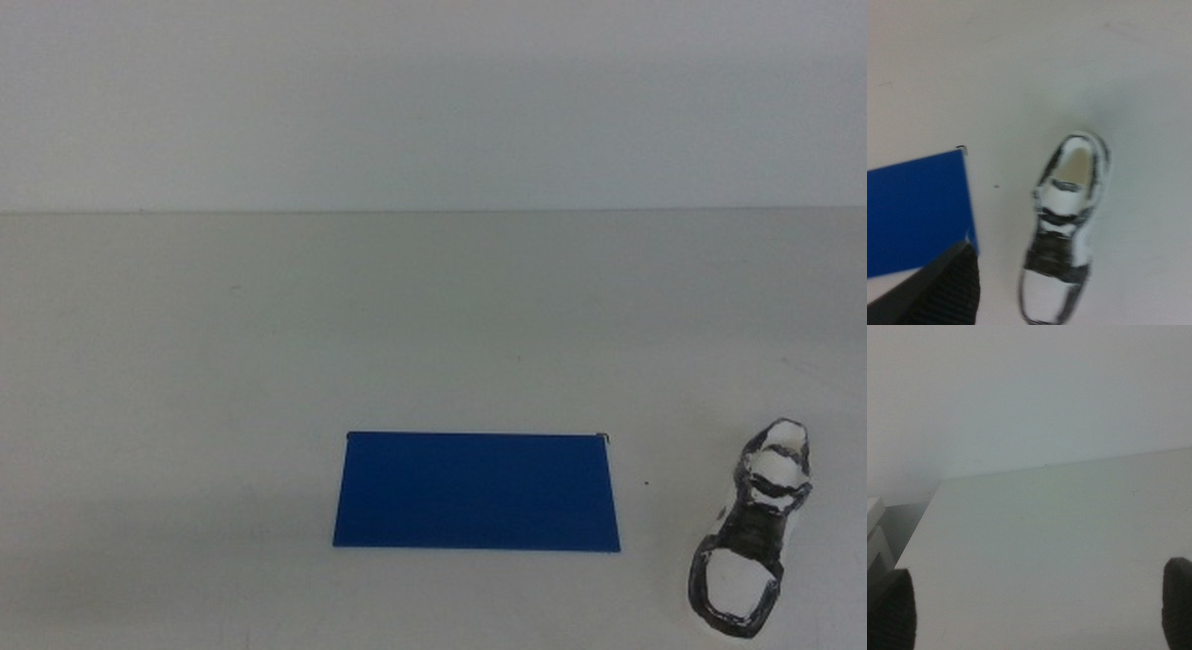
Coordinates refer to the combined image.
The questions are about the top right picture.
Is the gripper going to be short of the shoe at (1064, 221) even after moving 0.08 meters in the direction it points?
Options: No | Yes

Yes

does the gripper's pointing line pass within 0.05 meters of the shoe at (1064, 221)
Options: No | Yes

No

